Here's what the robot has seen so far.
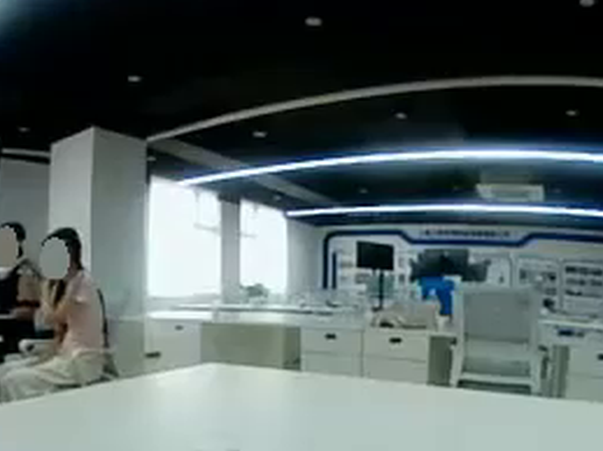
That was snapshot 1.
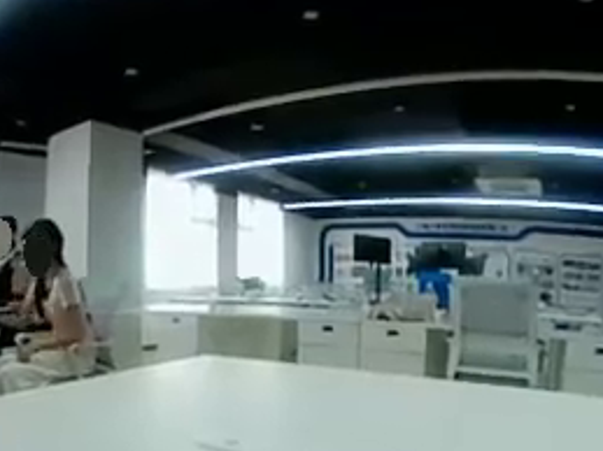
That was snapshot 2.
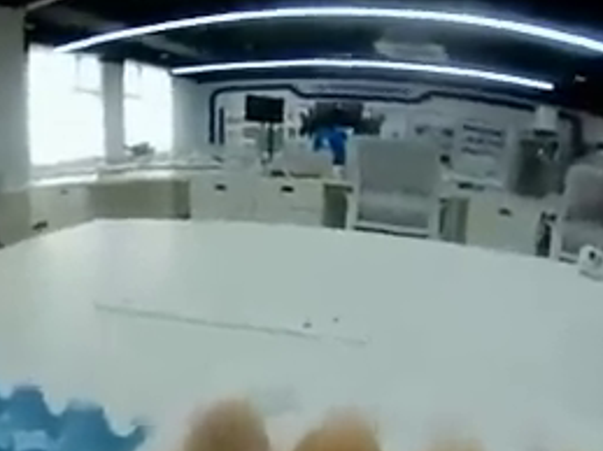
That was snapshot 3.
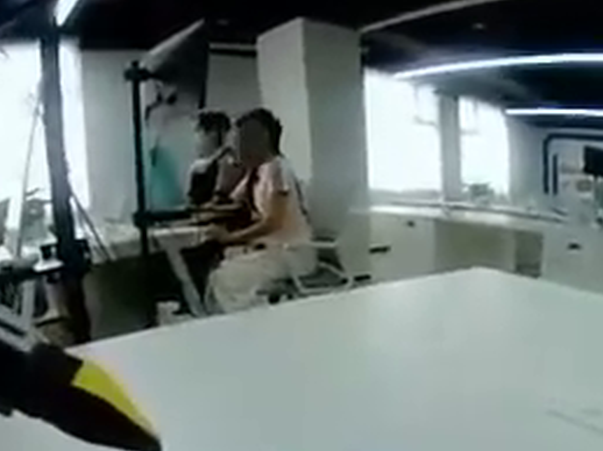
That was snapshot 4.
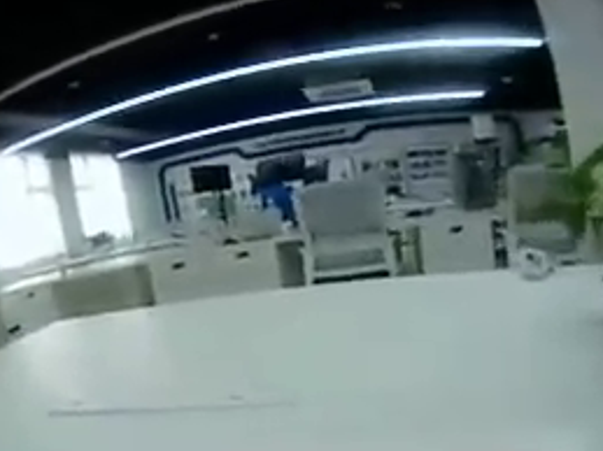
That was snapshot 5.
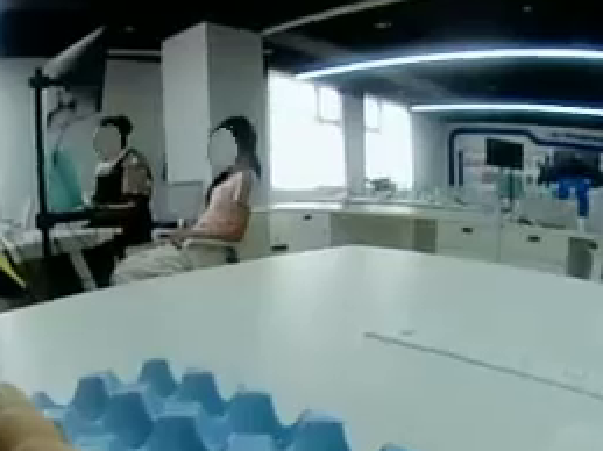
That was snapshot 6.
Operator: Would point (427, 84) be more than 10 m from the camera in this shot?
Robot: nope
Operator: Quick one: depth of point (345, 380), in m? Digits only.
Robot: 0.35
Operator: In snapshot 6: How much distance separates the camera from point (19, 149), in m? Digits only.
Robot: 3.99
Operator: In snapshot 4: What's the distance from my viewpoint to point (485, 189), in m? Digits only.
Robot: 6.04
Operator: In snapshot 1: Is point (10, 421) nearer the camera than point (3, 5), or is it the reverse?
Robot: point (10, 421)
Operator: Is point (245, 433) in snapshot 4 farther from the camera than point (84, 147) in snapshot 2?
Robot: nope
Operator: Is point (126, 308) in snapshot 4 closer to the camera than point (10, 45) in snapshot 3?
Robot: yep
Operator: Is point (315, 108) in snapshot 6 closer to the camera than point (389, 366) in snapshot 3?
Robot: nope
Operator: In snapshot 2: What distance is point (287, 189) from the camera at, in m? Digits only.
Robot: 6.44
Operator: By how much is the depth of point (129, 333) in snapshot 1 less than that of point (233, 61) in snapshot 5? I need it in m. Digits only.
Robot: 1.31
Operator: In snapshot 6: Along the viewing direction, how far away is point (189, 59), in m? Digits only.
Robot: 4.33
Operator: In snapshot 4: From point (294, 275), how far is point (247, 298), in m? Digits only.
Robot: 0.24
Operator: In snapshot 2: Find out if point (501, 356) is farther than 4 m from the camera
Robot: nope
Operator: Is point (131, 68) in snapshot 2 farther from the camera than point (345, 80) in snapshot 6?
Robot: nope
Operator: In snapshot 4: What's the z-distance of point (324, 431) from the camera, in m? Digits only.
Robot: 0.33
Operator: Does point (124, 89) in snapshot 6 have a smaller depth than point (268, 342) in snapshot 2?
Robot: nope
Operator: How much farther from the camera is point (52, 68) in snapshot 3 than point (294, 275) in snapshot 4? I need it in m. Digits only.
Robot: 2.92
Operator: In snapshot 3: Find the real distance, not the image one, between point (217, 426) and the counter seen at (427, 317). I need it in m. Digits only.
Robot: 0.35
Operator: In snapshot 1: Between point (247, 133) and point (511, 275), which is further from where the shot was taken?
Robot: point (511, 275)
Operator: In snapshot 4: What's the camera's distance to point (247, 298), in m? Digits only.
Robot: 2.15
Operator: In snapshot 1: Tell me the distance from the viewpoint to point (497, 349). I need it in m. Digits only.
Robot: 2.34
